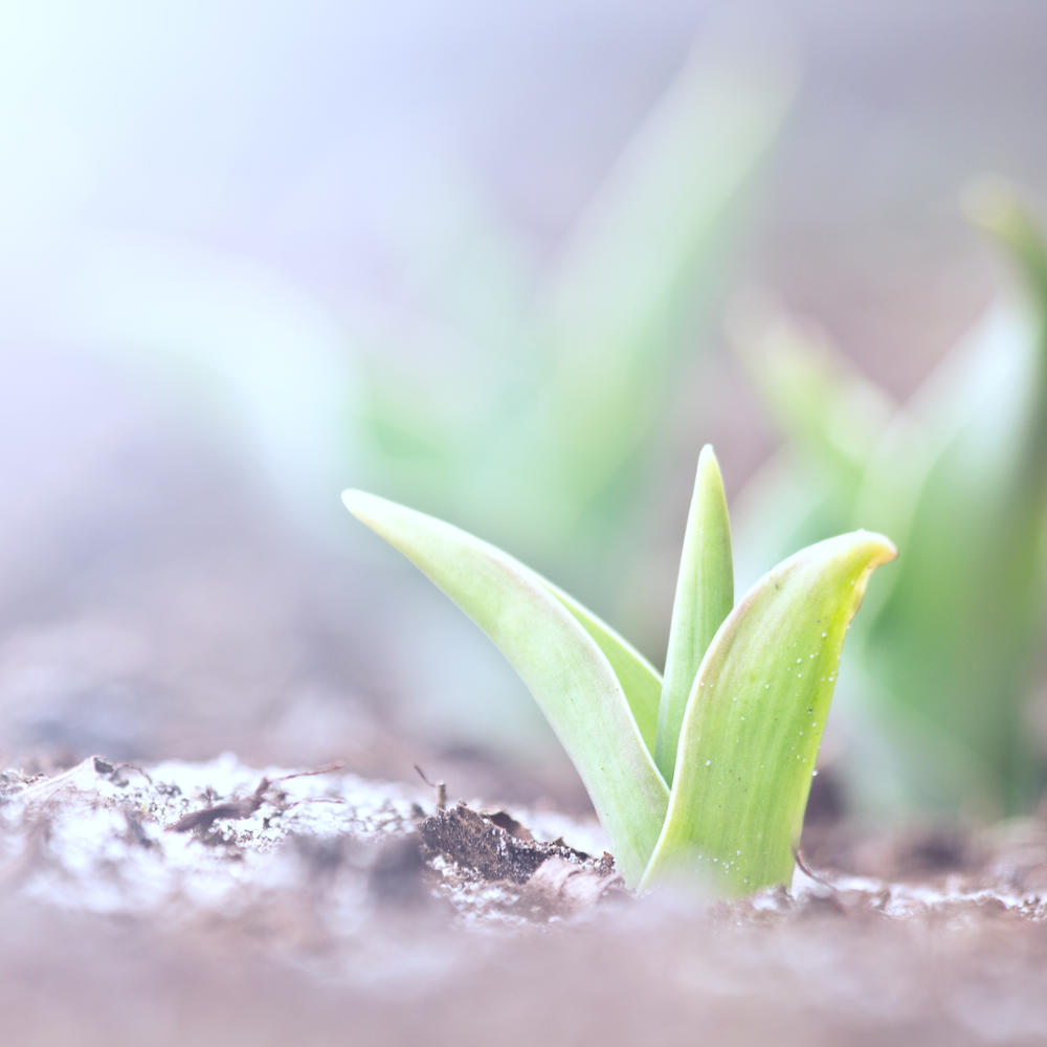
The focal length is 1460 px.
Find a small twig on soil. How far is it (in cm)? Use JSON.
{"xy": [241, 805], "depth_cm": 16.8}
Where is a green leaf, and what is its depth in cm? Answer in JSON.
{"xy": [543, 667], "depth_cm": 16.4}
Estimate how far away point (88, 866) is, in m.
0.152
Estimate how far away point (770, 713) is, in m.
0.159
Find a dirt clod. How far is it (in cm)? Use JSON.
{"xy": [491, 845], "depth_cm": 16.9}
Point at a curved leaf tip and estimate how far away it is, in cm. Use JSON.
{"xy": [763, 719], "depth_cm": 15.9}
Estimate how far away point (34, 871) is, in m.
0.149
